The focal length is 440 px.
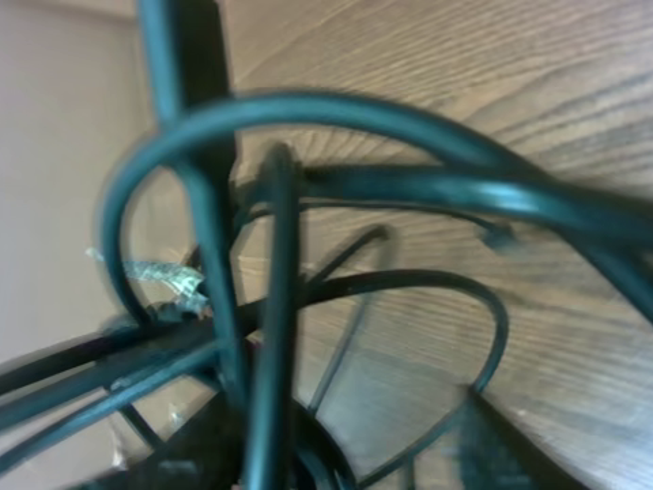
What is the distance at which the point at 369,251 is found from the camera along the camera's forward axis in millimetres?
364

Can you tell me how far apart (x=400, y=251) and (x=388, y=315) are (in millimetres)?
56

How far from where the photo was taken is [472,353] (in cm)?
29.4

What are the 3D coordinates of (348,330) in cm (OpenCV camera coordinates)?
(2.1, 7.7, 40.0)

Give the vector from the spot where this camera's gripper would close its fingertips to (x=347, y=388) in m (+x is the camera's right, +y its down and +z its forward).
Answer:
(0.013, 0.100, 0.319)

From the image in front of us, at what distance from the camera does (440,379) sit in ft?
1.050

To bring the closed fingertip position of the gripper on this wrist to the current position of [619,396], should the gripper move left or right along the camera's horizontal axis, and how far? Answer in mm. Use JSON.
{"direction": "right", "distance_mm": 148}

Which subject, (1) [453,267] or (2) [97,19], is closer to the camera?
(1) [453,267]

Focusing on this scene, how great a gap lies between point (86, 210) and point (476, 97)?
716mm

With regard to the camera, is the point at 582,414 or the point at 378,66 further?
the point at 378,66

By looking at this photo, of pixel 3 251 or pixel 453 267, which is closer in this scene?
pixel 453 267

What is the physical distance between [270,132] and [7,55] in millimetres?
527

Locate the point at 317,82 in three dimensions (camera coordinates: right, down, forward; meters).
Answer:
(-0.007, -0.144, 0.392)

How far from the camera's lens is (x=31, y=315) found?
741 mm

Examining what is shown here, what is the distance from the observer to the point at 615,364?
8.69 inches

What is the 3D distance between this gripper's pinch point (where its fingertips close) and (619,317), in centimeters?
18.9

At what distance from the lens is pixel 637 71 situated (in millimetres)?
197

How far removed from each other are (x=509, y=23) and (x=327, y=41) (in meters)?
0.173

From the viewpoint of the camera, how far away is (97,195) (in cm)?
78.8

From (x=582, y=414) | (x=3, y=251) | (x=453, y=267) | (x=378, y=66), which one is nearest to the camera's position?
(x=582, y=414)

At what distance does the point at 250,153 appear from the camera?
0.498 m

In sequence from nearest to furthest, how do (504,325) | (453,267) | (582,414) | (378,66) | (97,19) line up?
(582,414), (504,325), (453,267), (378,66), (97,19)

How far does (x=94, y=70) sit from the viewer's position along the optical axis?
0.778m

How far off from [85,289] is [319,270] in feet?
1.786

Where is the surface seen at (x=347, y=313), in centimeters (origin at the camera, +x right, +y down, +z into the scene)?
(2.0, 6.2, 39.8)

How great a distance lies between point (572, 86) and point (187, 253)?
1.943 feet

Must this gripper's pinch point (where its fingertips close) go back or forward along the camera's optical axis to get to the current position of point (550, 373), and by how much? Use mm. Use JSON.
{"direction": "forward", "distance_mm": 156}
